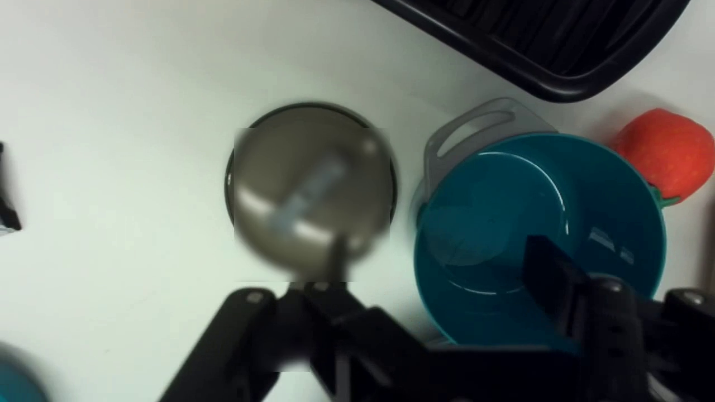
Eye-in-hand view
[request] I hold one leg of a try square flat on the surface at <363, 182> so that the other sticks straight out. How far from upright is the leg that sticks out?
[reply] 1 deg
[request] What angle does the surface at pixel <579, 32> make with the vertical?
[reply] 89 deg
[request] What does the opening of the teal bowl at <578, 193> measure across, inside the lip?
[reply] 11.1 centimetres
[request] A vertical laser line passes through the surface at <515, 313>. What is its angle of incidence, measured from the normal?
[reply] 87 deg
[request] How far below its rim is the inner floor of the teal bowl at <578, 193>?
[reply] 7.6 centimetres
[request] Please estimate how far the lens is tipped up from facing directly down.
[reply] 10 deg
